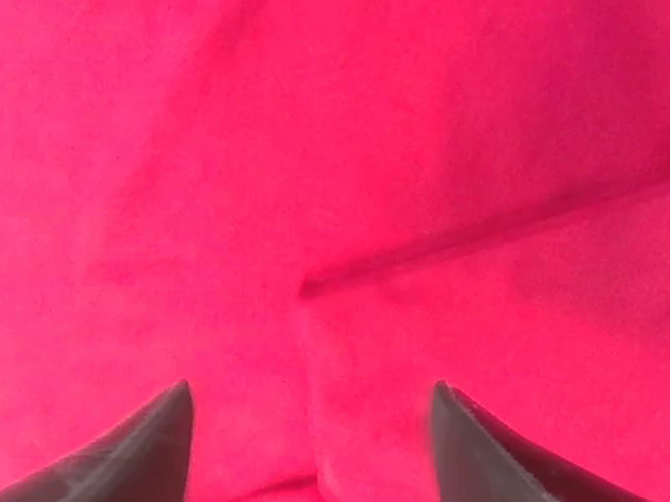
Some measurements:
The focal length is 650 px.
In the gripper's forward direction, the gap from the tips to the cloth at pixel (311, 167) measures 72 mm.
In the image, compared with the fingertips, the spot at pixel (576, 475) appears lower.
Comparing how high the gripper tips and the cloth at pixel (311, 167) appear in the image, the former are lower.
